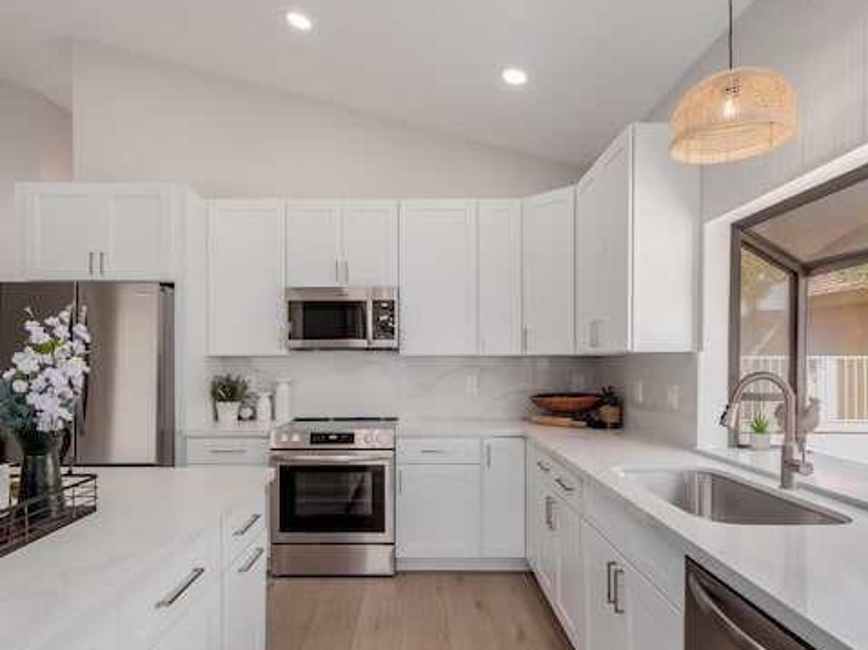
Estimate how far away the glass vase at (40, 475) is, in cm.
129.4
